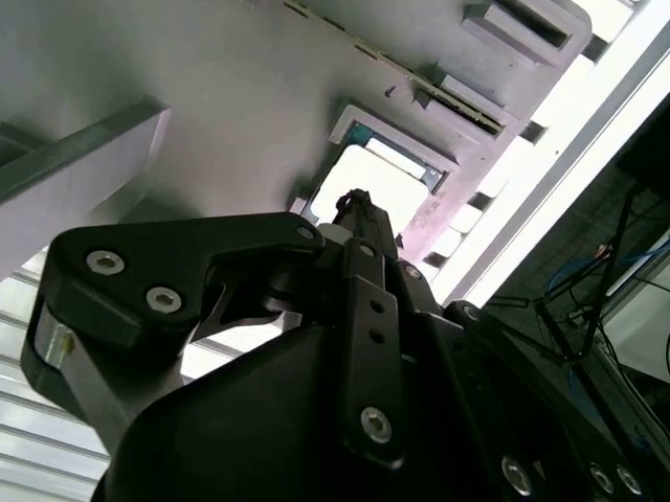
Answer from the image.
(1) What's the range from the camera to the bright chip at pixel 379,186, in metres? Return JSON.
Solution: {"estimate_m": 0.183}
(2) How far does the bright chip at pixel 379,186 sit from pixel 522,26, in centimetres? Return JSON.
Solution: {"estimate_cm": 7.9}
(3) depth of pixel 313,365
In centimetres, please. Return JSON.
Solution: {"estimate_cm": 7.9}
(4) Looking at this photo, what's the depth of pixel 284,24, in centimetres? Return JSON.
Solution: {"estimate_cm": 16.5}
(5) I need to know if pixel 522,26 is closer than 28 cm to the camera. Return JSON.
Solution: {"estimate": true}
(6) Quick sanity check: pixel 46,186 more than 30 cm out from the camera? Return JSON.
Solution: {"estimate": false}
